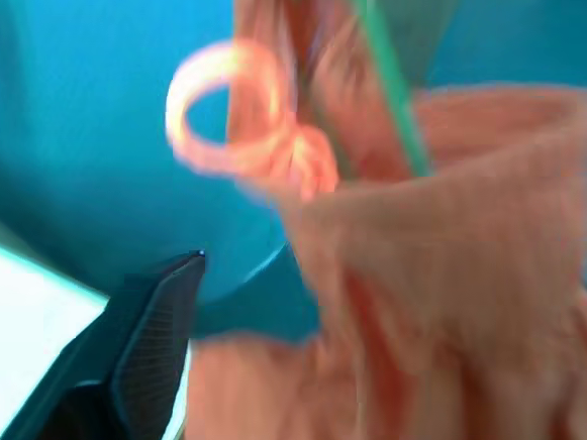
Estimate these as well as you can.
point x=124, y=348 camera range (mm) = 64
point x=124, y=348 to point x=137, y=322 straight line (mm) = 5
less depth (point x=111, y=340 vs point x=189, y=263) = point x=111, y=340
sensor-to-point x=137, y=322 distance (mm) = 68
